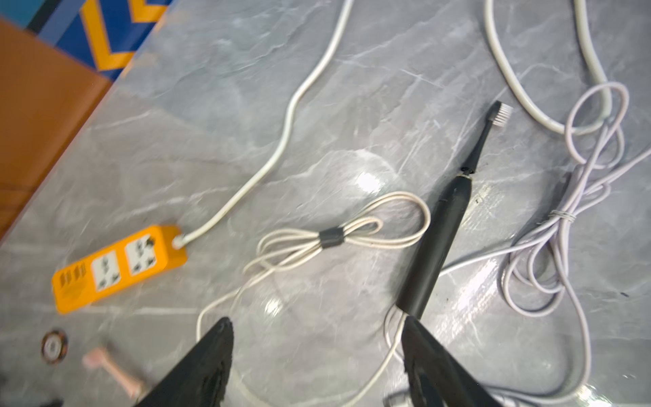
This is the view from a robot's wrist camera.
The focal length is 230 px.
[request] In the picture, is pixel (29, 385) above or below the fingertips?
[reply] Below
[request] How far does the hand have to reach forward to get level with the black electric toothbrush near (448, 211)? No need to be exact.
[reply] 13 cm
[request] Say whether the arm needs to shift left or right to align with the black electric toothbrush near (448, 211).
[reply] Right
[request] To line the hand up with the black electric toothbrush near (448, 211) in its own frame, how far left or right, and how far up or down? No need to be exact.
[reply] 13 cm to the right / 2 cm down
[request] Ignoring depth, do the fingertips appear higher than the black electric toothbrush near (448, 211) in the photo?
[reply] No
